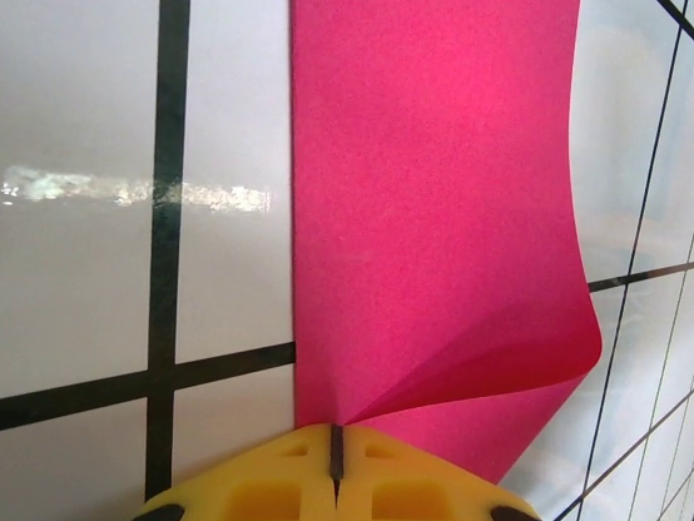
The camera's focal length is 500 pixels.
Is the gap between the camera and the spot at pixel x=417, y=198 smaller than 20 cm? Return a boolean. true
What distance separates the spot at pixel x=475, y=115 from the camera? Approximately 10.7 cm.
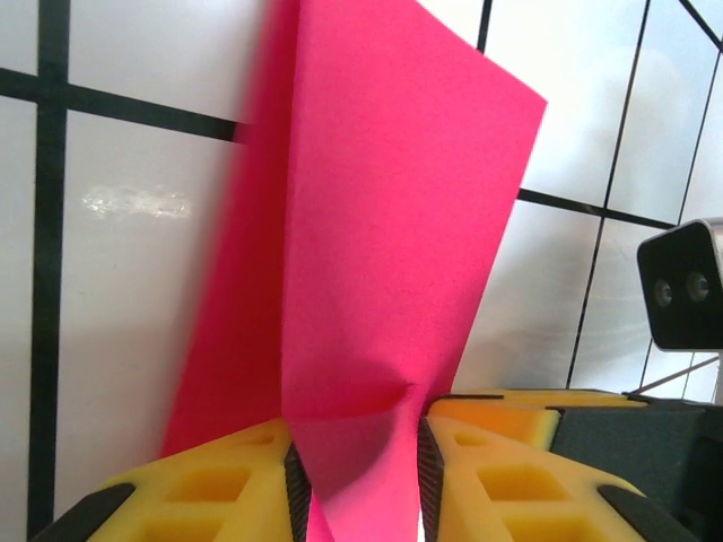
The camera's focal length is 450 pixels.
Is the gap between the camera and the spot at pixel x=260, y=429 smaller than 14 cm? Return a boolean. true
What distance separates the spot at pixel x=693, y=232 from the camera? Approximately 14.6 cm.
